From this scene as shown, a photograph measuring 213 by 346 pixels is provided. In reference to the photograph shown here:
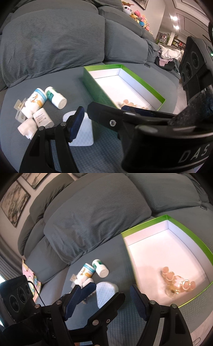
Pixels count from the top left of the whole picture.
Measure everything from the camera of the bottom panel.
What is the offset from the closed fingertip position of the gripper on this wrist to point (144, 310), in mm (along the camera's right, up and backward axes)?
(37, -9, 64)

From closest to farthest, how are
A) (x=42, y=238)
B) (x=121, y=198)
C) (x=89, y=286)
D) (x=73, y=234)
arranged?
(x=89, y=286)
(x=121, y=198)
(x=73, y=234)
(x=42, y=238)

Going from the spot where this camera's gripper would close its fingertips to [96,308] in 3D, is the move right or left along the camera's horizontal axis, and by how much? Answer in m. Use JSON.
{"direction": "left", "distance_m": 0.032}

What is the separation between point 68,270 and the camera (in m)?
0.559

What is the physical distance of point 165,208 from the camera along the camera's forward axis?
30.3 centimetres

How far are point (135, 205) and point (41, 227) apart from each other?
757mm

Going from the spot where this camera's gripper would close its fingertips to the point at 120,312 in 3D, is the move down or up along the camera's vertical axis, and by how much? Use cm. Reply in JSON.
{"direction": "down", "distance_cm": 8.9}

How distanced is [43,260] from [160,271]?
0.775m

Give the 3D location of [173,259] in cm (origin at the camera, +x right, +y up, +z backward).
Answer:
(19.3, 1.3, -17.6)

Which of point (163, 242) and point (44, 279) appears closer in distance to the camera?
point (163, 242)

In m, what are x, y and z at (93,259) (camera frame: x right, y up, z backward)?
(-0.061, 0.024, -0.419)

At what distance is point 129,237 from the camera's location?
0.924ft

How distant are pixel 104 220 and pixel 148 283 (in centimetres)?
34.0

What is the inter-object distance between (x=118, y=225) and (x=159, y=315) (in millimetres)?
409

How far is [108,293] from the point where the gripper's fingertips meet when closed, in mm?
73

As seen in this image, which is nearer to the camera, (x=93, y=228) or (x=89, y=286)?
(x=89, y=286)

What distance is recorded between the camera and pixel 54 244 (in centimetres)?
46.9

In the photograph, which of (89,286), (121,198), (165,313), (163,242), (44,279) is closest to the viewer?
(165,313)

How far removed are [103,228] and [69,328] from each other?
485 mm

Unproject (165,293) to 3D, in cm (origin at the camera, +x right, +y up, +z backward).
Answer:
(14.0, -6.8, -14.7)

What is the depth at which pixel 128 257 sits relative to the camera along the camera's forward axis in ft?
0.929

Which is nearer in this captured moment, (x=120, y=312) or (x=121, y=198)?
(x=120, y=312)

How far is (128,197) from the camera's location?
299 mm

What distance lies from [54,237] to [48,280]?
0.437 meters

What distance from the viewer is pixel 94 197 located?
0.305 m

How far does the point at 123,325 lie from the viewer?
155 millimetres

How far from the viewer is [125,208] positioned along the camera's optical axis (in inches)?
12.98
